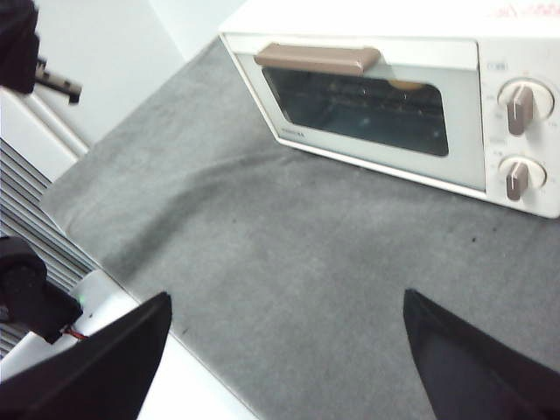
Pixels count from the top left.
- Horizontally in the image, is the knob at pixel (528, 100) on the left or the right of the handle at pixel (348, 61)?
= right
- The handle narrower than 10 mm?
= no
